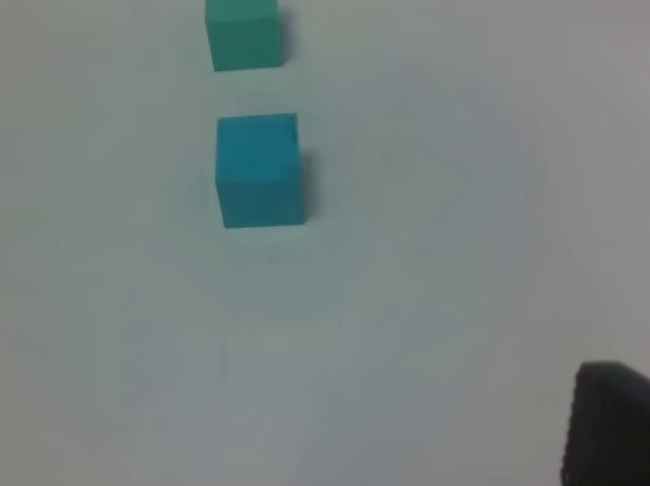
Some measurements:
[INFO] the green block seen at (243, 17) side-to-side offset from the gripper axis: right: 0.017m
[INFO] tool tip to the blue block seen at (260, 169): 0.261m
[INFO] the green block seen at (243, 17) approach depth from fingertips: 0.341m
